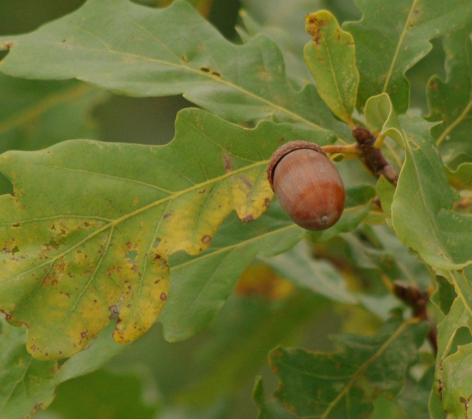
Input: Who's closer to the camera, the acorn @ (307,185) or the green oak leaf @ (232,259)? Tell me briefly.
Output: The acorn, I think.
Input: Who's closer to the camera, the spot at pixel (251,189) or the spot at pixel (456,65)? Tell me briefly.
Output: The spot at pixel (251,189), I think.
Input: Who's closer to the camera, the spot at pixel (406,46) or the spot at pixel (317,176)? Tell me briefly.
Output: The spot at pixel (317,176), I think.
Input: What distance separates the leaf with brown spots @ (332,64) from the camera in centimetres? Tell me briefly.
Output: 26.2 cm or so.
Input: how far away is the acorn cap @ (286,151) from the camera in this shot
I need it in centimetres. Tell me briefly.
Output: Maybe 24.7 cm.
